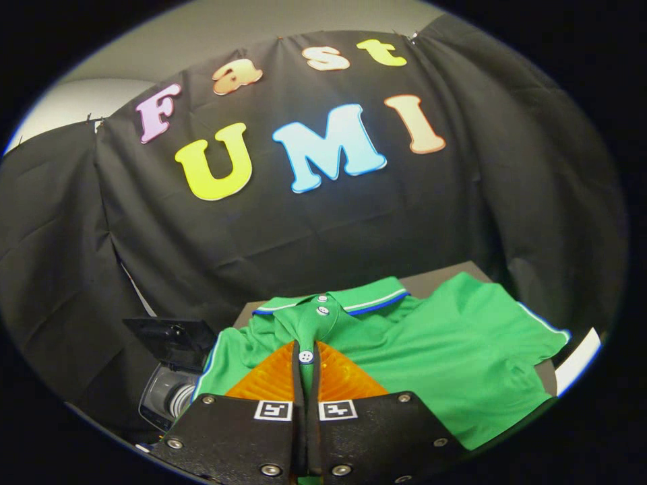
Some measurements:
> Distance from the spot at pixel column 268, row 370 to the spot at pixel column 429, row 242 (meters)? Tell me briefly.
Around 0.812 m.
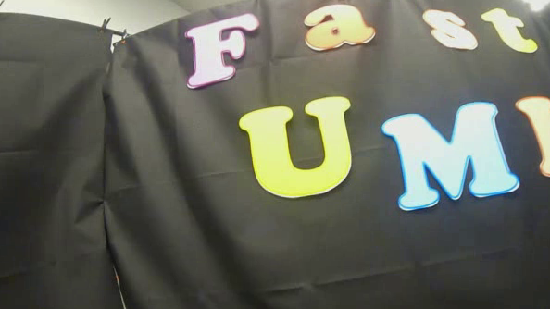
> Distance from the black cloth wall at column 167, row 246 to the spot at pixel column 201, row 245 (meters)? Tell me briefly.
Around 0.100 m.
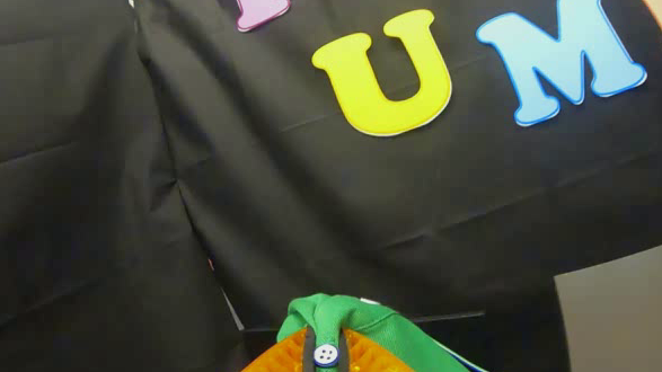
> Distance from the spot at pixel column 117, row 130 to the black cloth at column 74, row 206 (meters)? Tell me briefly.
Around 0.272 m.
